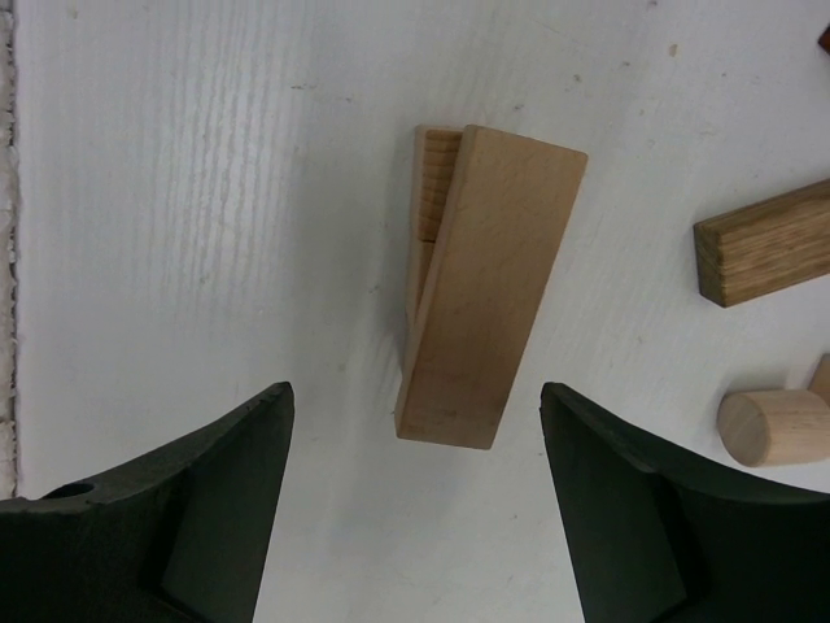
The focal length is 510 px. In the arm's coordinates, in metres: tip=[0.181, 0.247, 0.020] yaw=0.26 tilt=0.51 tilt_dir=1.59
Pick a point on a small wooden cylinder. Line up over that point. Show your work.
Small wooden cylinder: pixel (772, 430)
Going straight down, the gripper lands at: (420, 380)
Gap right in the image ≈ 0.134 m
Gap up in the image ≈ -0.038 m
Image right, in the arm's axes = (cos(yaw), sin(yaw)) = (cos(0.26), sin(0.26)) = (0.966, 0.257)
Image up, in the arm's axes = (-sin(yaw), cos(yaw)) = (-0.257, 0.966)
Move = gap right * image right + gap up * image up = 0.134 * (0.966, 0.257) + (-0.038) * (-0.257, 0.966) = (0.139, -0.002) m
New position = tip + move = (0.181, 0.247) + (0.139, -0.002) = (0.320, 0.245) m
Length of the move = sqrt(0.139^2 + (-0.002)^2) = 0.139 m
Lined up to begin with (within 0.02 m)? 0.139 >= 0.02, so no
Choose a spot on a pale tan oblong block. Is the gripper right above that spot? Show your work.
Pale tan oblong block: pixel (492, 292)
Going straight down, the gripper lands at: (420, 380)
Gap right in the image ≈ 0.018 m
Gap up in the image ≈ 0.028 m
Image right, in the arm's axes = (cos(yaw), sin(yaw)) = (cos(0.26), sin(0.26)) = (0.966, 0.257)
Image up, in the arm's axes = (-sin(yaw), cos(yaw)) = (-0.257, 0.966)
Move = gap right * image right + gap up * image up = 0.018 * (0.966, 0.257) + 0.028 * (-0.257, 0.966) = (0.010, 0.032) m
New position = tip + move = (0.181, 0.247) + (0.010, 0.032) = (0.191, 0.279) m
Length of the move = sqrt(0.010^2 + 0.032^2) = 0.034 m
Lined up (within 0.02 m)? 0.034 >= 0.02, so no
